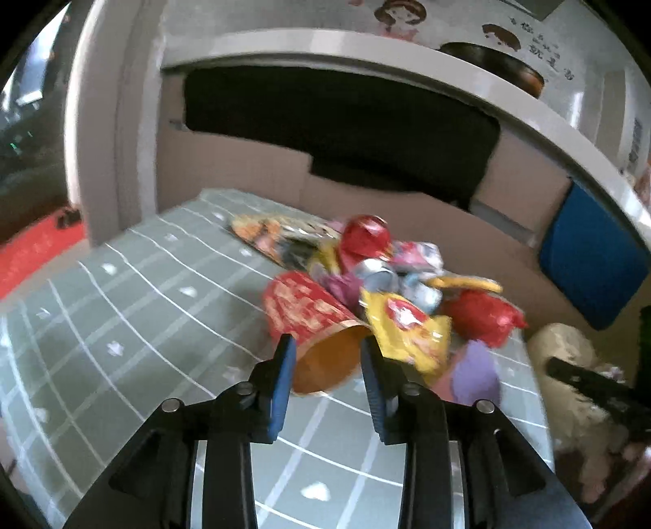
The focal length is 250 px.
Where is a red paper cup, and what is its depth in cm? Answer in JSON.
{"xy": [299, 307], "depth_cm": 16.0}
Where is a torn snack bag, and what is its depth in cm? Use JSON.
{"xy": [410, 337], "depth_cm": 19.8}
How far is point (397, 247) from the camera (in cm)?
34.1
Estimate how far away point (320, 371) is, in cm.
16.4
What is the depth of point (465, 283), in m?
0.26
